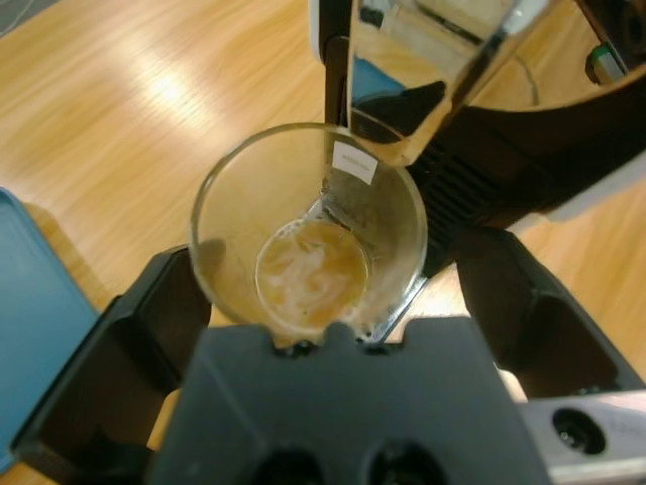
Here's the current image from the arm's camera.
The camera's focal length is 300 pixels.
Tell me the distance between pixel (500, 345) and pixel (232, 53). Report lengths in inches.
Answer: approx. 11.4 inches
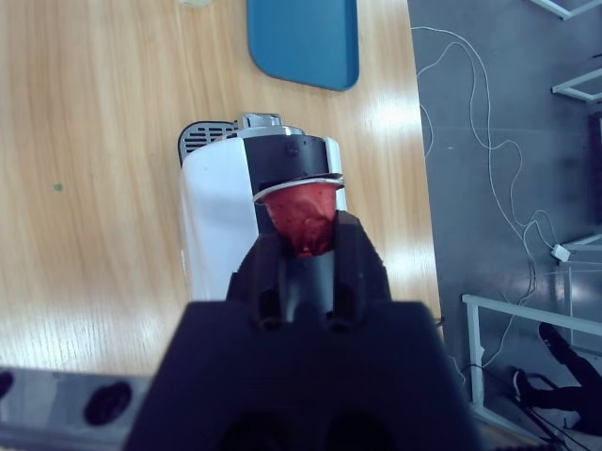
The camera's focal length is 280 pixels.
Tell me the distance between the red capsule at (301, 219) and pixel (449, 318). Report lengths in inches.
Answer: approx. 71.6 inches
